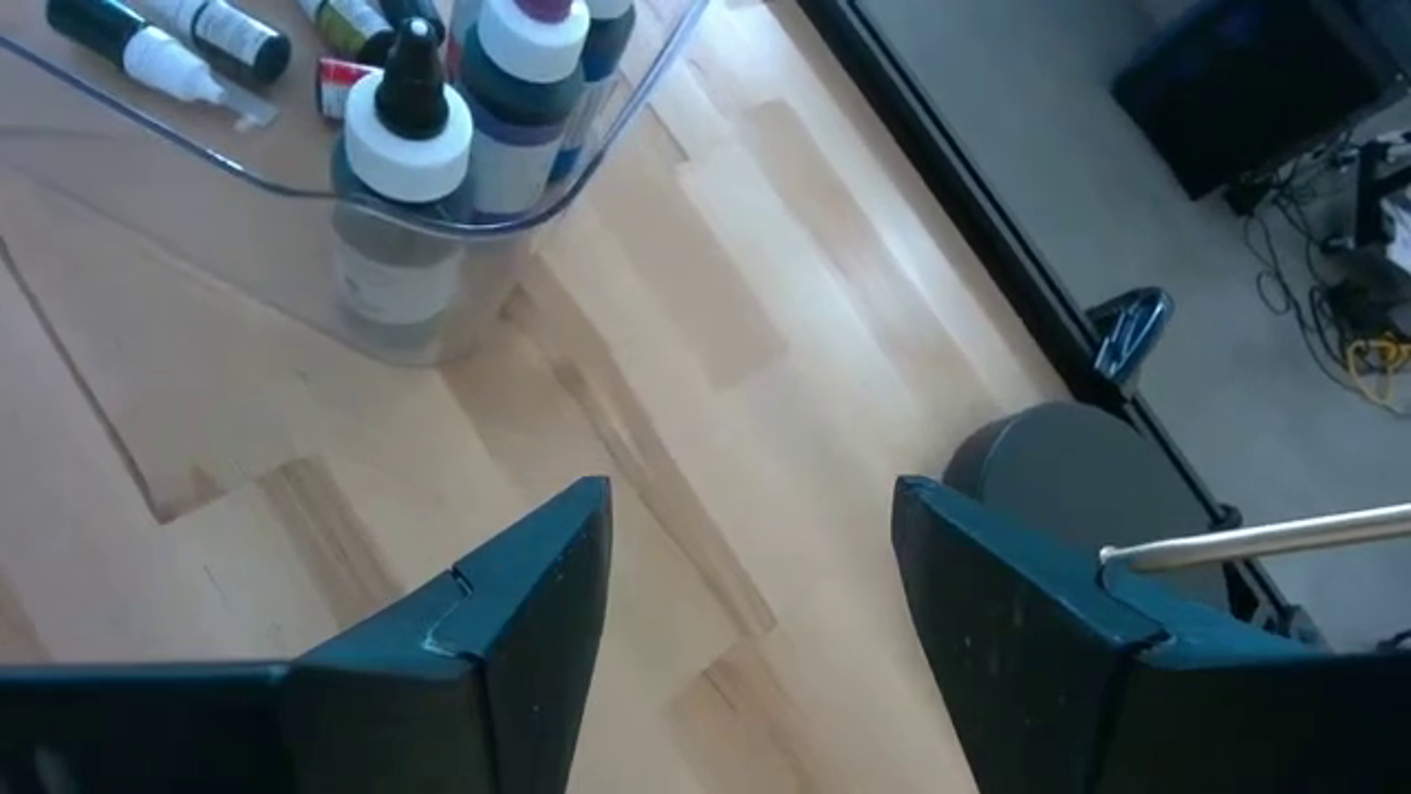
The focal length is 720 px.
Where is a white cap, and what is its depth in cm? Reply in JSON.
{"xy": [532, 47], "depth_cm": 18.3}
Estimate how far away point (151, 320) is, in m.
0.21
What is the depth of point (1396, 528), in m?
0.24
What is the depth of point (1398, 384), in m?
2.36
